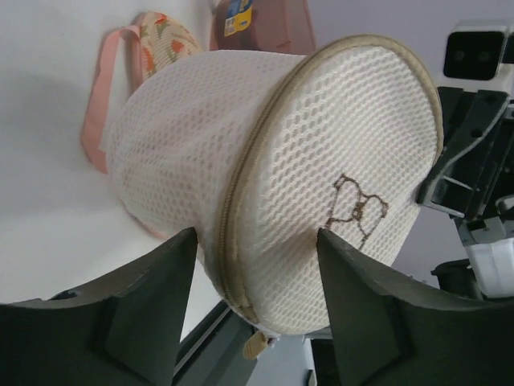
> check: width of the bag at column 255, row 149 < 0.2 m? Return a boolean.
True
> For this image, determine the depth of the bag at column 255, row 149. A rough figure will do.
Approx. 0.12 m.
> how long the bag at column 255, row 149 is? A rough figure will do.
Approx. 0.18 m.
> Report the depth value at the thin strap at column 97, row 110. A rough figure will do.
Approx. 0.32 m.
